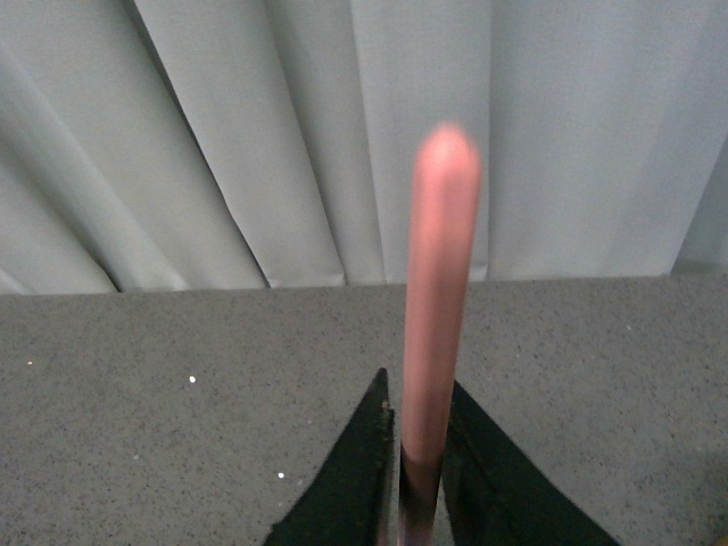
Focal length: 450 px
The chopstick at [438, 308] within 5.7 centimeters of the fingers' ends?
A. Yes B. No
A.
